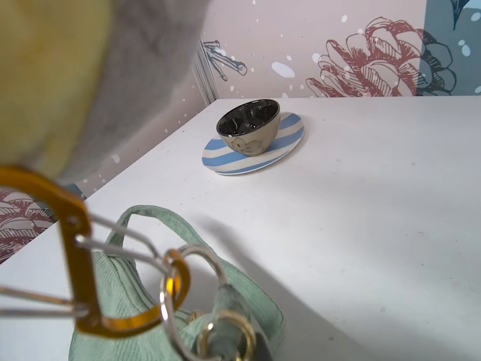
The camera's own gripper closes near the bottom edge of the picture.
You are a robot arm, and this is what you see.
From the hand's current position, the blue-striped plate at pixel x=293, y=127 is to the right.
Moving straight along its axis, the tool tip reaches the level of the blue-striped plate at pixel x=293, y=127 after 428 mm.
